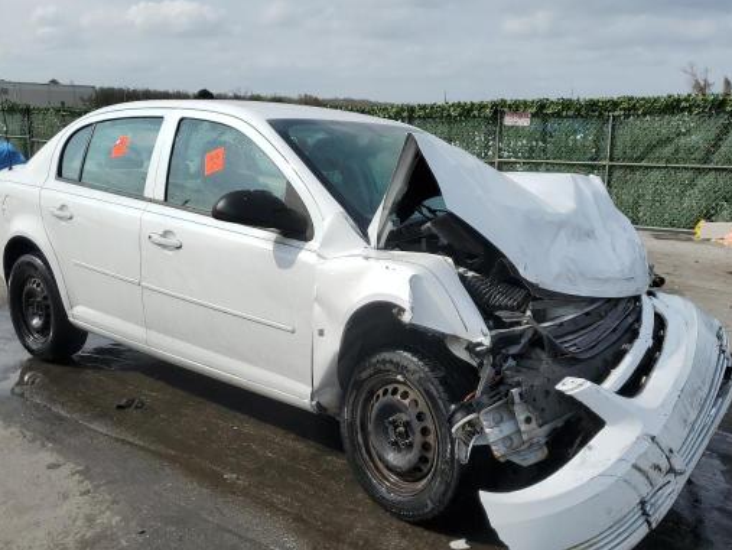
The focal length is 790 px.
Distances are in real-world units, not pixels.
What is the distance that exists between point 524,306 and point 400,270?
59 centimetres

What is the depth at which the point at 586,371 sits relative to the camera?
10.8ft

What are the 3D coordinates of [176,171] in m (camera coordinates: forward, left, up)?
(4.46, 1.06, 0.58)

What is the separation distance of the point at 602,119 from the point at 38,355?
11318 millimetres

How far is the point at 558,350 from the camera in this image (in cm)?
323

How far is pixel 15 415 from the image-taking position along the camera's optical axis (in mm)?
4722

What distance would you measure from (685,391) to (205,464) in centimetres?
235

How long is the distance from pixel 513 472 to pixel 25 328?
3.86m

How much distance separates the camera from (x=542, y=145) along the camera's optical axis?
49.3ft

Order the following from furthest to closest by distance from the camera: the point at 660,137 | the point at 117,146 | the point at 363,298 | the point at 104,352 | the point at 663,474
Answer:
the point at 660,137 > the point at 104,352 > the point at 117,146 > the point at 363,298 > the point at 663,474

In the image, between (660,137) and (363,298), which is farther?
(660,137)

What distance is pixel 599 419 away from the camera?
3.02 metres

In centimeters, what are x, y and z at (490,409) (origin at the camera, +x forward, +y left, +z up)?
(302, -48, -51)

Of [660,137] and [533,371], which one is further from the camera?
[660,137]

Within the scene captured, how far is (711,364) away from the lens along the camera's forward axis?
3599mm

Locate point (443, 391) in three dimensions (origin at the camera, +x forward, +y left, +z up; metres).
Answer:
(3.18, -0.31, -0.47)

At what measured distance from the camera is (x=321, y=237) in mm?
3683

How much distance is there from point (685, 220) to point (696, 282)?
4670 millimetres

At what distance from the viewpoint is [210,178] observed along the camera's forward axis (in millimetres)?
4280

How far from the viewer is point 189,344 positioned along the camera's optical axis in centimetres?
434

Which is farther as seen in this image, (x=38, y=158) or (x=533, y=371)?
(x=38, y=158)

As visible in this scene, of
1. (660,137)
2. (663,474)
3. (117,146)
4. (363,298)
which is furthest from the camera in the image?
(660,137)

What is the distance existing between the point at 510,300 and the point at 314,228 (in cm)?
98
